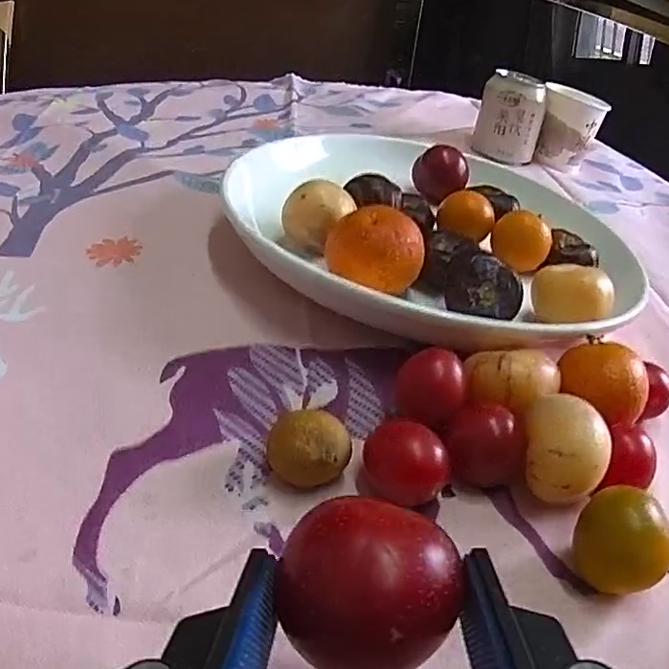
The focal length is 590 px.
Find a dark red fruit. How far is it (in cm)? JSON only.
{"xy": [367, 579], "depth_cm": 10.4}
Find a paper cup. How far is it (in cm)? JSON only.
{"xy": [574, 117], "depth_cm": 51.1}
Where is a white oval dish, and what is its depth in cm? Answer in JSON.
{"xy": [256, 187], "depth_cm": 32.8}
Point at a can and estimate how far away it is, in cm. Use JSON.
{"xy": [510, 117], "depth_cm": 50.8}
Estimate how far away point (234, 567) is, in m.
0.179
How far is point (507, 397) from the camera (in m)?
0.222
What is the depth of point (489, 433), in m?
0.209
